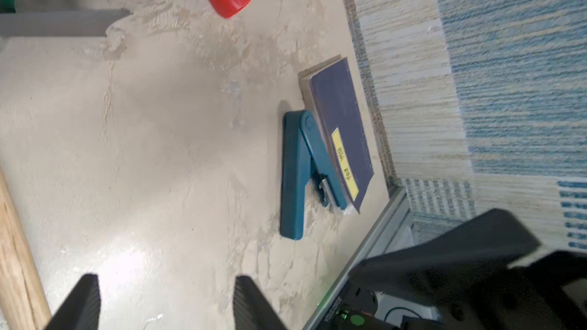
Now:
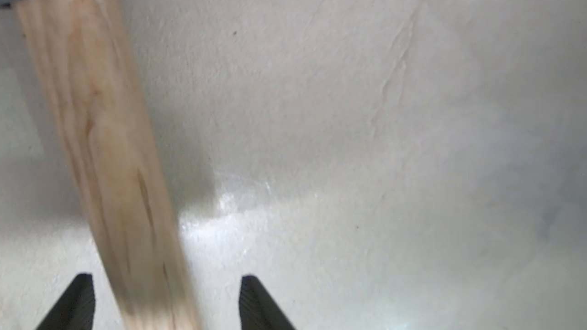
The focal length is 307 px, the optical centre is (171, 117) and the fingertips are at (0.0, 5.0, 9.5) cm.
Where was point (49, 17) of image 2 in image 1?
out of view
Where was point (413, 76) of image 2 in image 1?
[116, 112]
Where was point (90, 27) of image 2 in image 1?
out of view
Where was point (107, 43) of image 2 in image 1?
out of view
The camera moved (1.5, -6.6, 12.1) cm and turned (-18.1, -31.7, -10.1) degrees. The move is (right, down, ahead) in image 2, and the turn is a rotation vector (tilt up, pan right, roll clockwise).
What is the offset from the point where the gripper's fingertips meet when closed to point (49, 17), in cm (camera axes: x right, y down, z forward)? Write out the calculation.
Match in image 1: out of view, so can't triangulate
Estimated depth ≈ 7.7 cm
Right of the camera = (x − centre x) × depth ÷ focal length = (49 − 171) × 7.7 ÷ 307 = -3.1 cm
Down from the camera = (y − centre y) × depth ÷ focal length = (17 − 117) × 7.7 ÷ 307 = -2.5 cm
Offset = (right, down, depth) − fingertips = (-3.1, -2.5, 7.7) − (0.0, 5.0, 9.5) = (-3.1, -7.5, -1.8) cm
Would closing now pinch that exact spot? no
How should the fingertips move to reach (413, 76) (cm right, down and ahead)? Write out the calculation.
Match in image 1: (116, 112)
Lens distortion: small
Without the rotation = (116, 112) rotated by (18.1, 31.7, 10.1) degrees = (307, 11)
Shift in x = 307 − 413 = -106 px
Pixels from centre = 307 − 171 = 136 px
Depth = (focal length × move right − pixels from centre × move ahead) ÷ shift = (307 × 1.5 − 136 × 12.1) ÷ (-106) = (460.5 − 1645.6) ÷ (-106) = -1185.1 ÷ (-106) = 11.2 cm
Right of the camera = (x − centre x) × depth ÷ focal length = (413 − 171) × 11.2 ÷ 307 = 8.8 cm
Down from the camera = (y − centre y) × depth ÷ focal length = (76 − 117) × 11.2 ÷ 307 = -1.5 cm
Offset = (right, down, depth) − fingertips = (8.8, -1.5, 11.2) − (0.0, 5.0, 9.5) = (8.8, -6.5, 1.7) cm
Would closing now pinch that exact spot? no
